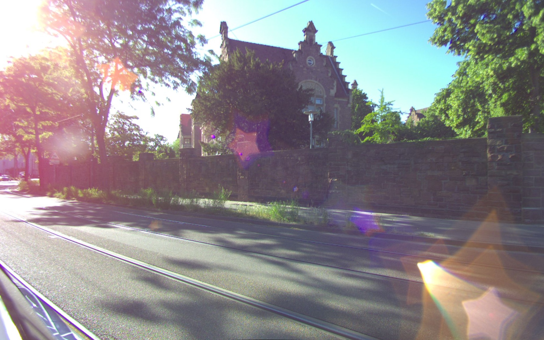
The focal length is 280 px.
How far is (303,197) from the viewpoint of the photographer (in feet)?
37.6

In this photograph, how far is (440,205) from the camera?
334 inches

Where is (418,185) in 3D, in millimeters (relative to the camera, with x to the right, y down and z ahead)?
(4726, 490, 8833)

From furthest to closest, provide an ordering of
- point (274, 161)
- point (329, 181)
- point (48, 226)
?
point (274, 161) → point (329, 181) → point (48, 226)

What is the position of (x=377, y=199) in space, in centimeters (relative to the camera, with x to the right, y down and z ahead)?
(374, 101, 963)

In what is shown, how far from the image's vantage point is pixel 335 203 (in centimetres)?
1048

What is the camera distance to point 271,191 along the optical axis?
12452 millimetres

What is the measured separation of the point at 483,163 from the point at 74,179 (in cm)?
3165

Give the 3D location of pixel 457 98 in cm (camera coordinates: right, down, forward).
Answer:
(988, -359, 1474)

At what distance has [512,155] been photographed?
24.2 feet

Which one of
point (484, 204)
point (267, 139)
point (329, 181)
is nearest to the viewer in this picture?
point (484, 204)

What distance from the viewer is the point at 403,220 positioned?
26.8ft

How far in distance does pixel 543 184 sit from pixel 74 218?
47.5ft

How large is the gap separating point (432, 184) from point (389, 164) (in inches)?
54.9

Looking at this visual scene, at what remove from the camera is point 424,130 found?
2722 inches

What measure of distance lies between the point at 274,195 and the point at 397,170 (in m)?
5.13

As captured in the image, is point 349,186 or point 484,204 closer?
point 484,204

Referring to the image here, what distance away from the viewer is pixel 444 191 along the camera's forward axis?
8.41 metres

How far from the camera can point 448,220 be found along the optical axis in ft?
26.3

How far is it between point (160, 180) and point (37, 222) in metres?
8.95

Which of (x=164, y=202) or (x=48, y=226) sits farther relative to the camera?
(x=164, y=202)

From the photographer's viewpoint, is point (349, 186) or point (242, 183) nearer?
point (349, 186)

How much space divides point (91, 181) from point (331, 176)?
23263 mm
